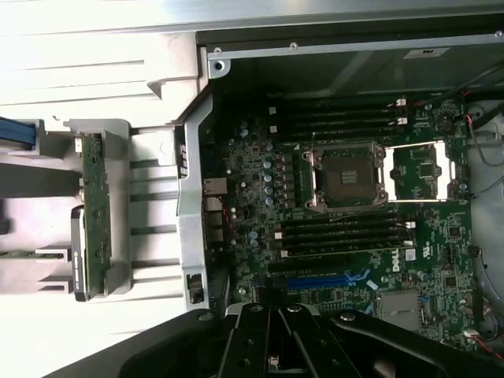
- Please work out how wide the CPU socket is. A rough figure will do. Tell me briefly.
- 8cm
